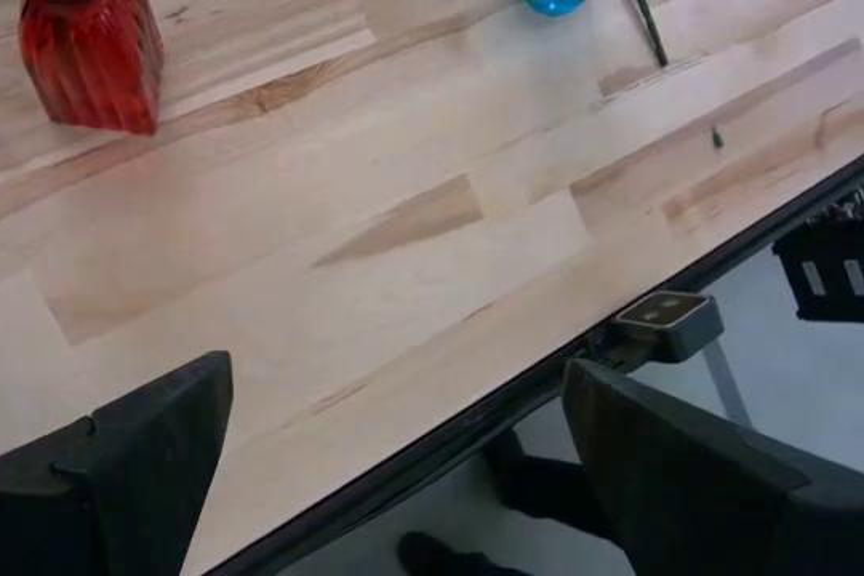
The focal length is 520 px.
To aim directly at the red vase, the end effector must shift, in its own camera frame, up.
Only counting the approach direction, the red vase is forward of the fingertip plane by 12.1 centimeters.
